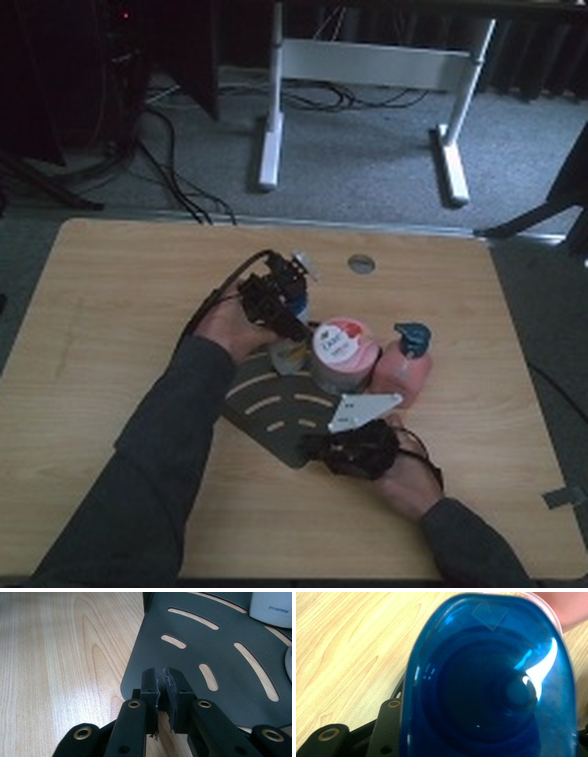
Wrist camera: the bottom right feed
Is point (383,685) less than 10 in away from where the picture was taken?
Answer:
Yes.
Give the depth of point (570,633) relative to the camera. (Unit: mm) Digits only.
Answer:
214
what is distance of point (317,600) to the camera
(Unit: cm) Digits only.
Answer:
21.7
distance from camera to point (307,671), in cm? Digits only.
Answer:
19.6
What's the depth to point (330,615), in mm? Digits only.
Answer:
212
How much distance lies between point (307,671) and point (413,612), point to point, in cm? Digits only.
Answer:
16.2
